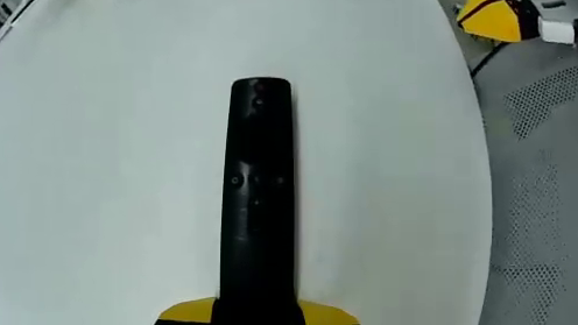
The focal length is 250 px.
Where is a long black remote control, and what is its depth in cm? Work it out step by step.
Location: (258, 218)
Edges: (223, 210), (294, 210)
Size in pixels = 294 - 223 = 71 px
True size ≈ 3.4 cm
Depth = focal length · true size / size in pixels = 250 · 3.4 / 71 = 12.0 cm
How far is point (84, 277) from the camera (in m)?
0.128
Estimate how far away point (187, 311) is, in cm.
8.6
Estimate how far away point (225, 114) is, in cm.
15.4
